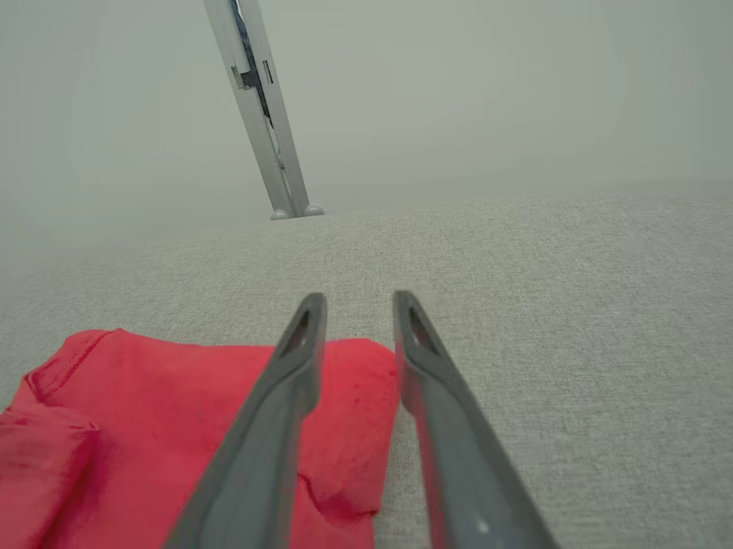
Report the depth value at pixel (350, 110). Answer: The camera is separated from pixel (350, 110) by 63.4 cm.
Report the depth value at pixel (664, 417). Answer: The camera is separated from pixel (664, 417) by 17.8 cm.
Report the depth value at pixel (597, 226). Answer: The camera is separated from pixel (597, 226) by 31.7 cm.
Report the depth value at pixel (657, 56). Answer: The camera is separated from pixel (657, 56) by 57.6 cm.
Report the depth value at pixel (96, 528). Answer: The camera is separated from pixel (96, 528) by 13.5 cm.
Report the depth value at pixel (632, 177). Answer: The camera is separated from pixel (632, 177) by 68.5 cm.
